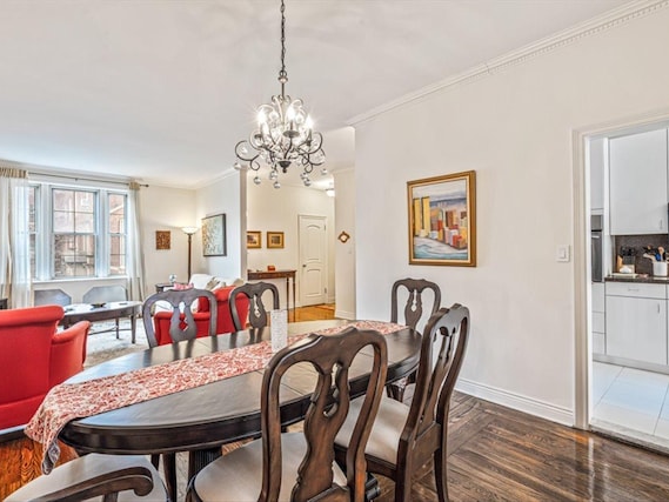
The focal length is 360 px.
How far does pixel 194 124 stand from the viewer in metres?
4.00

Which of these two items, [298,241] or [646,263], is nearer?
[646,263]

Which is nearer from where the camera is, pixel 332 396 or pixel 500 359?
pixel 332 396

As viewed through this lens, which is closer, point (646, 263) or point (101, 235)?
point (646, 263)

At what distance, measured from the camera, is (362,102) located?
3515 millimetres

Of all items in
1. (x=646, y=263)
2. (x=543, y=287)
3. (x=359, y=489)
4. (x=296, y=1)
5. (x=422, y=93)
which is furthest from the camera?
(x=646, y=263)

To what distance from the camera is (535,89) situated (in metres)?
2.64

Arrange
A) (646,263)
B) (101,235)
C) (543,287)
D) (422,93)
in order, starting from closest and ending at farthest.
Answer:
1. (543,287)
2. (422,93)
3. (646,263)
4. (101,235)

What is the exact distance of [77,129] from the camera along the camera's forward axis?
13.5 feet

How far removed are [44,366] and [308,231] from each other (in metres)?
5.68

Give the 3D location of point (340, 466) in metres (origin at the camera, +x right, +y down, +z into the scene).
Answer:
(0.02, 0.92, 1.53)

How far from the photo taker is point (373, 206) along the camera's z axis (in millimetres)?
3795

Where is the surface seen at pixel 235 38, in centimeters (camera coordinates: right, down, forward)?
(-67, -145, 243)

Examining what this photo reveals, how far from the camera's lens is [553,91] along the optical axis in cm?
255

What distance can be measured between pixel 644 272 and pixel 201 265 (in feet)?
22.8

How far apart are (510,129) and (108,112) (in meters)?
3.79

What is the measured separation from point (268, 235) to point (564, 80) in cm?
551

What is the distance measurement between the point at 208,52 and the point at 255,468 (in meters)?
2.65

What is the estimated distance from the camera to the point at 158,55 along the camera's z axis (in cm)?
261

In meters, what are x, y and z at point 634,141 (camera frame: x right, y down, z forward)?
(3.04, -1.11, 3.69)

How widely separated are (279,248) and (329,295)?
172 cm

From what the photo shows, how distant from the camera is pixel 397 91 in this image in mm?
3273

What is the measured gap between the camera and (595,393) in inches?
117
